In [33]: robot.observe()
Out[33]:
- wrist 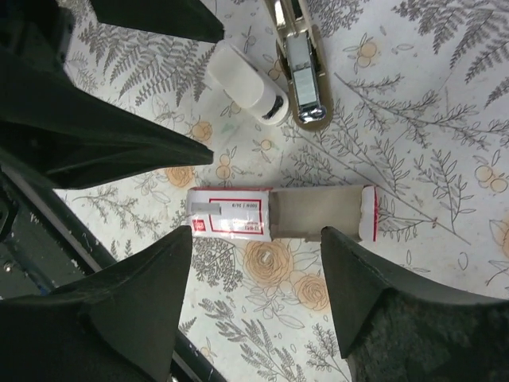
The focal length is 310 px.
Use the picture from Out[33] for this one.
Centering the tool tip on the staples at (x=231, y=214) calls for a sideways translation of 1.9 cm to the left.
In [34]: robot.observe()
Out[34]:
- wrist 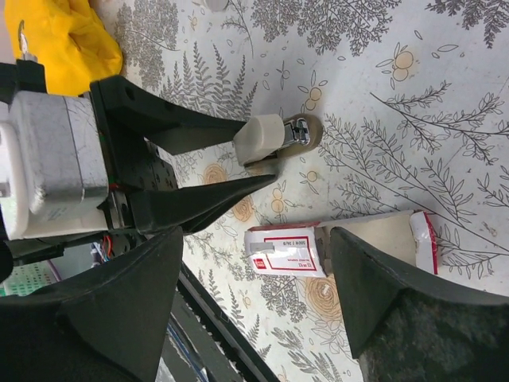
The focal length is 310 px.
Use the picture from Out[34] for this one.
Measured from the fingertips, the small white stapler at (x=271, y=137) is 7.6 cm away.
